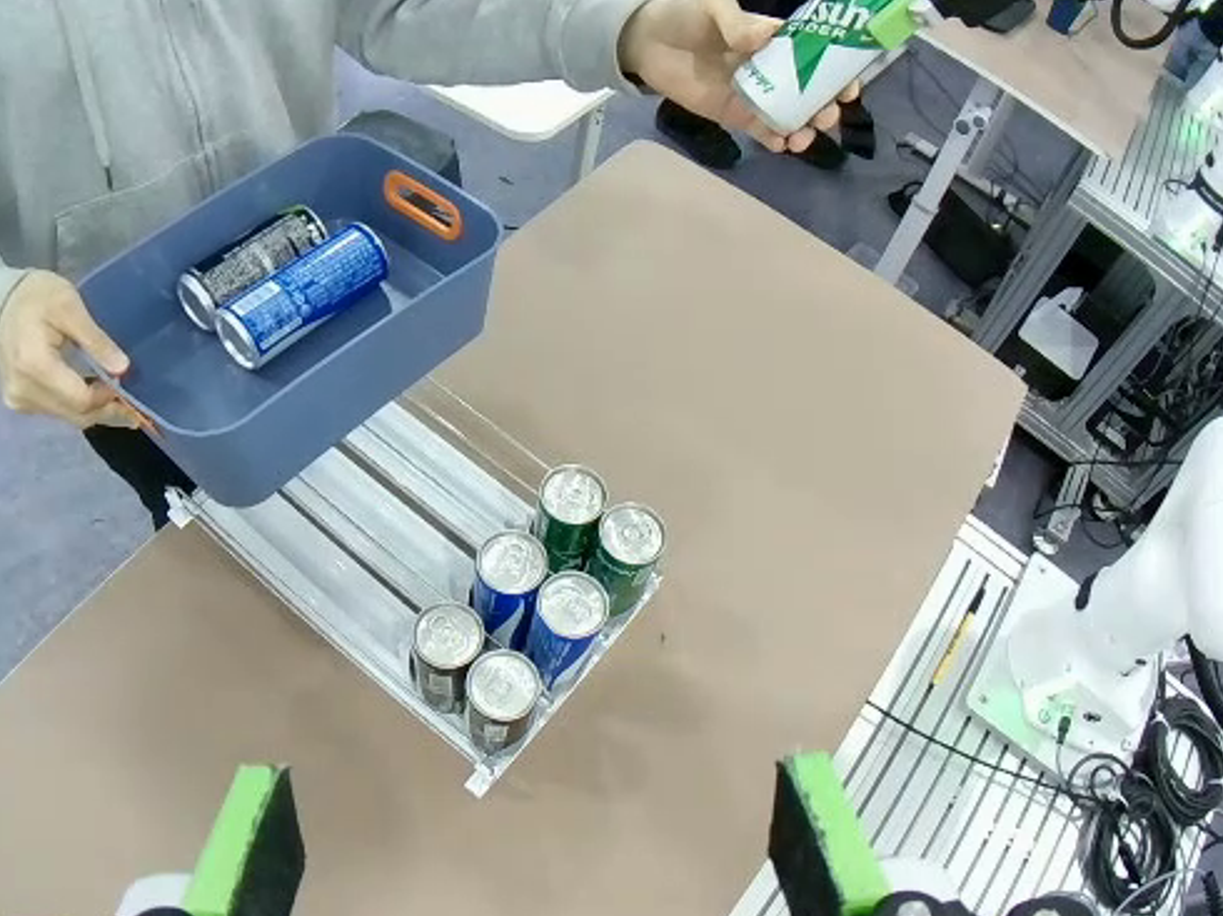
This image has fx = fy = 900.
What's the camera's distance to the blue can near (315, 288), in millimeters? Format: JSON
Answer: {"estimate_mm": 627}
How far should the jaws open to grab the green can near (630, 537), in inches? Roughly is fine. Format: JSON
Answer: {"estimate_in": 2}
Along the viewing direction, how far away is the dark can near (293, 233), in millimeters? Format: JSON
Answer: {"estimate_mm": 650}
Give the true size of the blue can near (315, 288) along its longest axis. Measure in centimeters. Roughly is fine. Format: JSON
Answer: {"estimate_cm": 14}
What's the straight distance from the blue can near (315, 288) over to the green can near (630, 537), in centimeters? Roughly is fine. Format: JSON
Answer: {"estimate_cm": 30}
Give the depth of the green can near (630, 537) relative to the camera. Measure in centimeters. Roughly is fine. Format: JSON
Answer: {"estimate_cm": 67}
